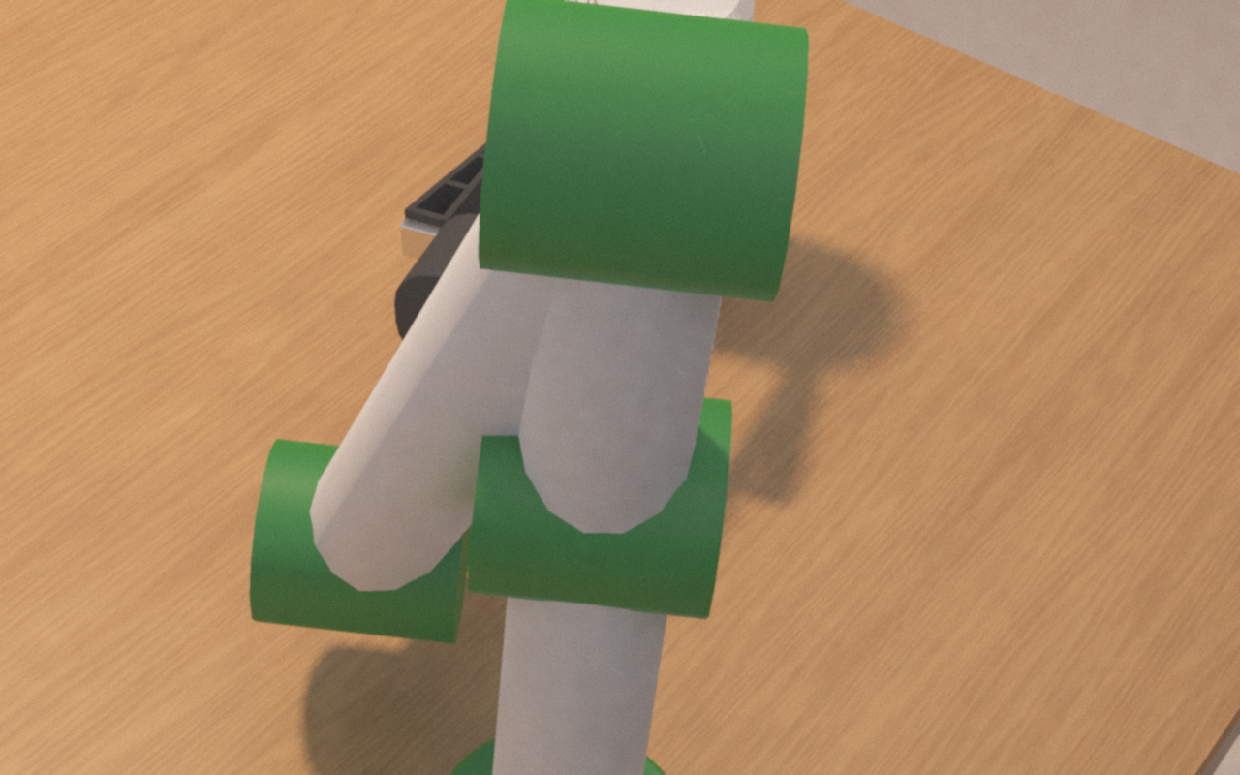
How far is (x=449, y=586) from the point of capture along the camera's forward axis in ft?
2.726

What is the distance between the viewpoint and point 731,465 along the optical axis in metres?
1.017

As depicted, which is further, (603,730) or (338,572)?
(338,572)

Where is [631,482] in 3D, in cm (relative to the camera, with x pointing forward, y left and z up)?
(66.6, -0.3, -2.7)

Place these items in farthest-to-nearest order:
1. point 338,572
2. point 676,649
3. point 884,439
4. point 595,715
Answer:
point 884,439 > point 676,649 > point 338,572 > point 595,715

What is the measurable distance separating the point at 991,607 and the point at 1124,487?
0.335 feet

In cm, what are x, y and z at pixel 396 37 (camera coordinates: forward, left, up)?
(123.8, 11.7, 18.3)

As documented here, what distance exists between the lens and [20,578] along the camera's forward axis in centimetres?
93.1

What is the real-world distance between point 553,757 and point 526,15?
0.957 ft

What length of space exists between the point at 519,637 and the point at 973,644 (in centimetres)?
27.3

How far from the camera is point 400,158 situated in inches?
45.65

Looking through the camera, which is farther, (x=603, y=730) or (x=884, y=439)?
(x=884, y=439)

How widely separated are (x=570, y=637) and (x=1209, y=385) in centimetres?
46.5

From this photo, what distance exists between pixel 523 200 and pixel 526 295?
0.204 ft

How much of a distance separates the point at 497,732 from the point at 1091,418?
385mm

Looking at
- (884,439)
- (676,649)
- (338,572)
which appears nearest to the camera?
(338,572)

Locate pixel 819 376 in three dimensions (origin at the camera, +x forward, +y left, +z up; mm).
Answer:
(1066, -90, 5)

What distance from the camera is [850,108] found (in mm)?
1227

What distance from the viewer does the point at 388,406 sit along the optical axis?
723 millimetres

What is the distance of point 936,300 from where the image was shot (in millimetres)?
1114

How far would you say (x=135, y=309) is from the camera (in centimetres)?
105.8

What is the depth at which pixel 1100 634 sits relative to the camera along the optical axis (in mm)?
962
